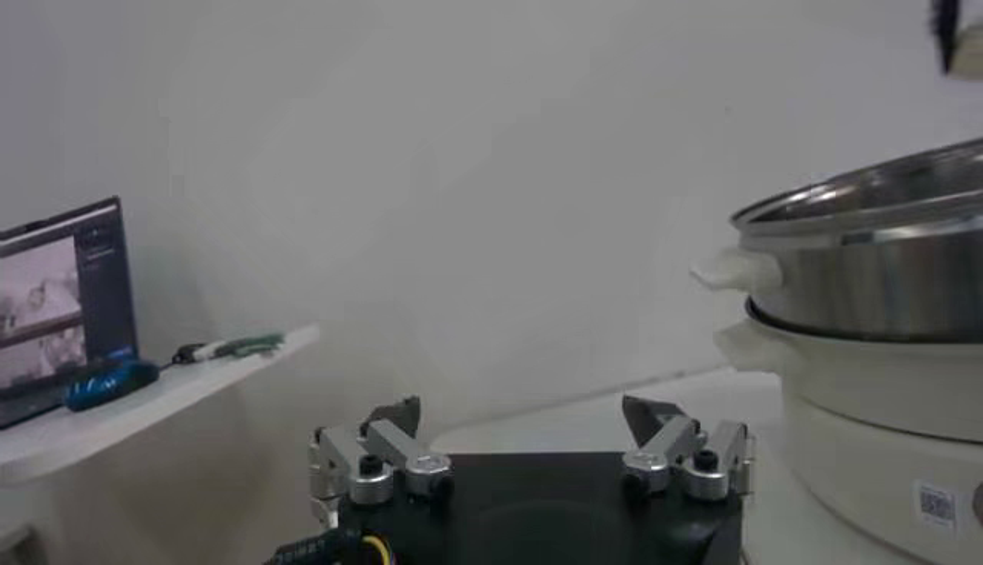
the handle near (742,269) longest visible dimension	0.06 m
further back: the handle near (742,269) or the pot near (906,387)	the handle
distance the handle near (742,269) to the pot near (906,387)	0.11 m
